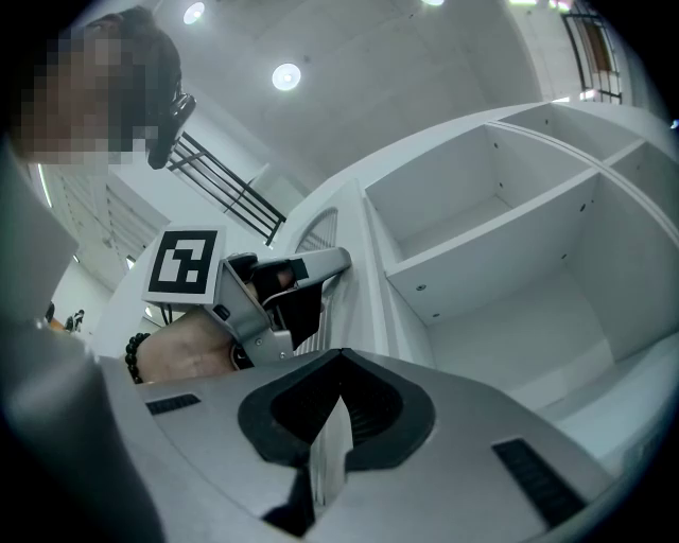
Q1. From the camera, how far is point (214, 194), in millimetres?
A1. Somewhere near 1617mm.

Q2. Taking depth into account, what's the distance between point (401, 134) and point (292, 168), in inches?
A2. Close to 110.8in.

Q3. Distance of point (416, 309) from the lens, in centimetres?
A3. The depth is 27.8cm.

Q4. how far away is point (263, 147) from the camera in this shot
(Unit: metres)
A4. Close to 2.528m.

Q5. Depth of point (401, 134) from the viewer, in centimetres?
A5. It's about 314.4cm away.

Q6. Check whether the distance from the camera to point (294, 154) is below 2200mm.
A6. no

